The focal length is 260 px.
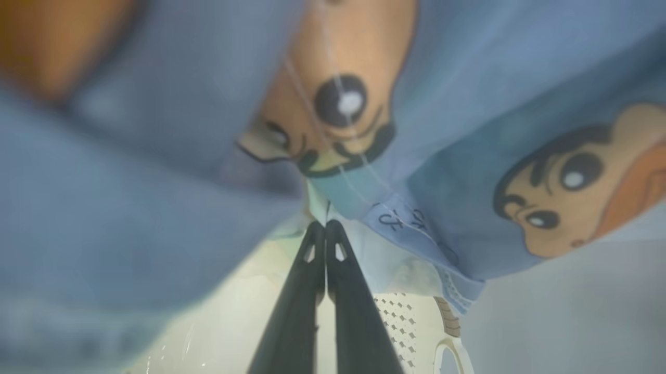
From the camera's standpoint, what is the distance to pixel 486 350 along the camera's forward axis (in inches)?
14.89

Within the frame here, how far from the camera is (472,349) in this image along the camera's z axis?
372 millimetres
